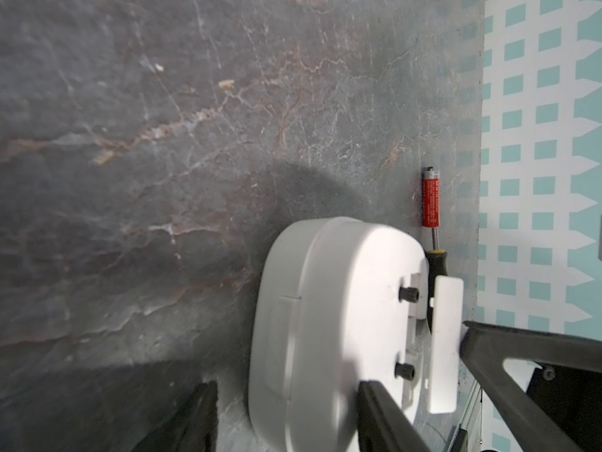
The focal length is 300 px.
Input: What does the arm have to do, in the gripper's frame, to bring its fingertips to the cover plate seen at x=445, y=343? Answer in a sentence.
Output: You'd move 8.2 centimetres to the right, 2.6 centimetres down and 4.8 centimetres forward.
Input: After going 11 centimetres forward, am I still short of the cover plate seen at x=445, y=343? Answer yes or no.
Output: No.
